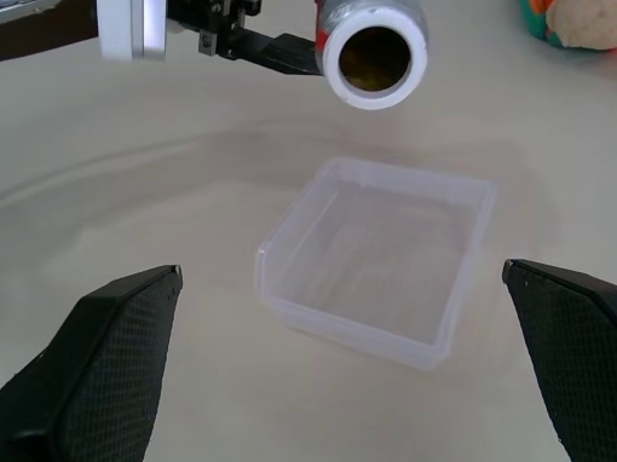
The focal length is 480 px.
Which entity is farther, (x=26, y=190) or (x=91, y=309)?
(x=26, y=190)

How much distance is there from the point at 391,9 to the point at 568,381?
6.54 inches

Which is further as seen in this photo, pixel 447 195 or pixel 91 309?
pixel 447 195

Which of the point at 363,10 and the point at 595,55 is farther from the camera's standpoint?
the point at 595,55

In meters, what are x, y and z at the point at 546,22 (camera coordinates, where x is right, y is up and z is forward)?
(0.248, 0.218, 0.495)

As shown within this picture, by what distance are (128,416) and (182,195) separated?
308 mm

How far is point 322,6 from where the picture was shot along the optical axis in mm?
226

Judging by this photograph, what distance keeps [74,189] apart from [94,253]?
0.090 meters

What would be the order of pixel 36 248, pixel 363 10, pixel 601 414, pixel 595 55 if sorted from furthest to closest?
pixel 595 55, pixel 36 248, pixel 363 10, pixel 601 414

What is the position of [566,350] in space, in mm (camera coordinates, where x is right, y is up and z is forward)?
(43, -20, 79)

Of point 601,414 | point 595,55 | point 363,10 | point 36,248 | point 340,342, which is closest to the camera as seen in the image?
point 601,414

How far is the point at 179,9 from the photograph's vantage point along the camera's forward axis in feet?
0.779

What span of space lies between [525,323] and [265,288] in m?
0.171

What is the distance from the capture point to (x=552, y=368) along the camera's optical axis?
0.084 meters

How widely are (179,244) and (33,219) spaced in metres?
0.128

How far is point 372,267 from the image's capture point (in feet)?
0.957

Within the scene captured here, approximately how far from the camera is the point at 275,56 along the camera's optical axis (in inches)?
10.54

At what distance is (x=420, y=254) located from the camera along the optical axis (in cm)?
29.6

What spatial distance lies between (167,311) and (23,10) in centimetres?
25.3

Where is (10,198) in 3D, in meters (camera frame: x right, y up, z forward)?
(-0.242, 0.026, 0.385)

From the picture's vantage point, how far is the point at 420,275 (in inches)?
11.16

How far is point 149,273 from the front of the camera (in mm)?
91

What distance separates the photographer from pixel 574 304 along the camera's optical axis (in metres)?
0.078
